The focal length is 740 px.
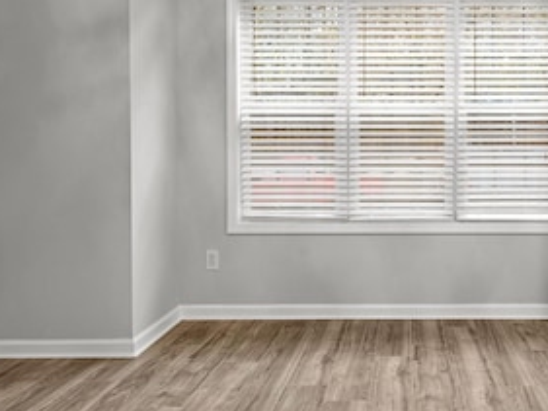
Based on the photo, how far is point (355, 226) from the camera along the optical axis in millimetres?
4993

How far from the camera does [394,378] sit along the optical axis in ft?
12.2

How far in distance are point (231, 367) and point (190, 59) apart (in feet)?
6.93

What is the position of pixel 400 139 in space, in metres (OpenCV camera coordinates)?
(0.87, -0.45, 4.98)

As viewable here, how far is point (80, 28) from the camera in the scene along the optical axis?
4.30 m

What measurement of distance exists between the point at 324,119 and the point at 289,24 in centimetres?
70

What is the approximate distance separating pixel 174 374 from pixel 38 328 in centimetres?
94

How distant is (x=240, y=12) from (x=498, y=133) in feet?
6.37

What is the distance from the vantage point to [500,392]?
11.3 feet

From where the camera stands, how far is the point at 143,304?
4.59m

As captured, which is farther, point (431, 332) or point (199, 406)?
point (431, 332)

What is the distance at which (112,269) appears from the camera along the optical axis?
4.40 metres

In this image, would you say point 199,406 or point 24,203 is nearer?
point 199,406

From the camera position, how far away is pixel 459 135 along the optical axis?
16.1 feet

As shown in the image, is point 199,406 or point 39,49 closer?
point 199,406

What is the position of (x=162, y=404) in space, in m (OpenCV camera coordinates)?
(-0.48, 0.89, 3.58)

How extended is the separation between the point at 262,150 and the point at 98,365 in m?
1.72

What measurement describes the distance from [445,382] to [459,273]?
139cm

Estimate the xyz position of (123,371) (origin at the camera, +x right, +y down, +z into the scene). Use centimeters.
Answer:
(-75, 85, 414)

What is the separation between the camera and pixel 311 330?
4803 mm

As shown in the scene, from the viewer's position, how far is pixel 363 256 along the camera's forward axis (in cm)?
500
